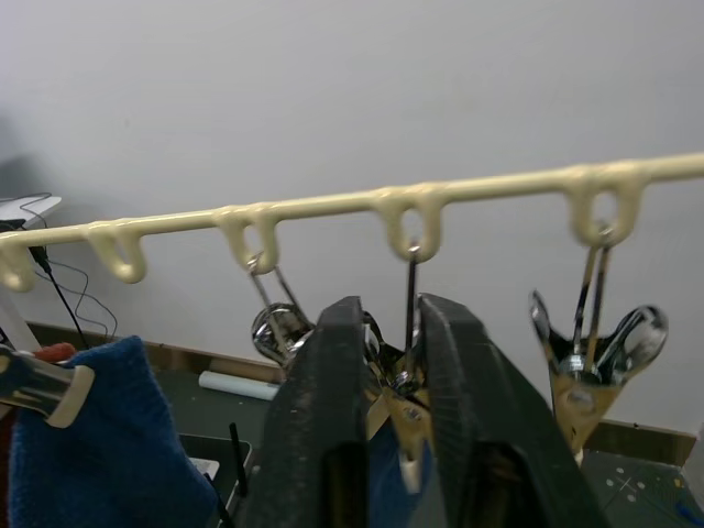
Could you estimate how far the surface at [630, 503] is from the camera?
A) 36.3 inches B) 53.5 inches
A) 36.3 inches
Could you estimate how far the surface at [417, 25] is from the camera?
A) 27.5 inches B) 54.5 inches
A) 27.5 inches
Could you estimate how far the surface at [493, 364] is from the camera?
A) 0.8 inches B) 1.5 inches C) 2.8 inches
C) 2.8 inches
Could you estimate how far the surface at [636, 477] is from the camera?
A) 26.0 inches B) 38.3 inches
B) 38.3 inches
